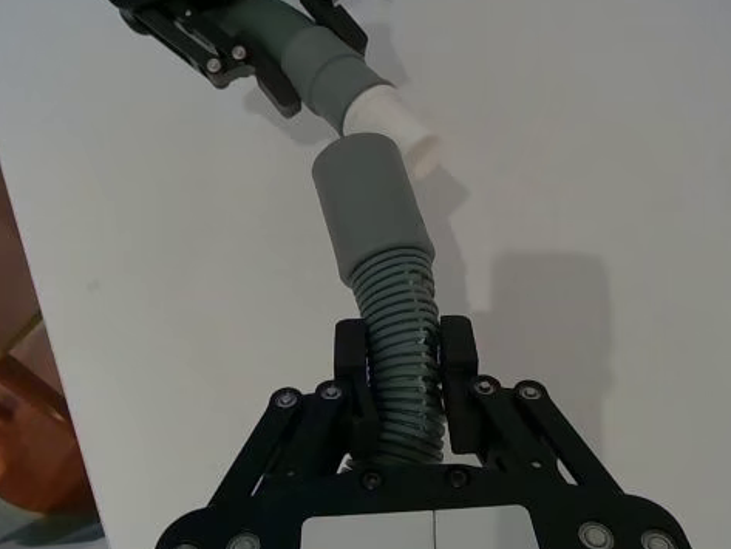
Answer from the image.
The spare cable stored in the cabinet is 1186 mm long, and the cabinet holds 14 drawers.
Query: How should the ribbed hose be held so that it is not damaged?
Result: Gently, without crushing it.
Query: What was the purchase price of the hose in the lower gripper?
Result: The price cannot be determined from this photograph.
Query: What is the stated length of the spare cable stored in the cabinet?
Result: 1186 mm
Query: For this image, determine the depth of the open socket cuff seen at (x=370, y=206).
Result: approximately 17.6 cm
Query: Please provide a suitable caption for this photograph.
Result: Two black grippers hold tubular parts above a pale surface.
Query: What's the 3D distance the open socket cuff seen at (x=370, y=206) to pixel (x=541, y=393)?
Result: approximately 7.0 cm
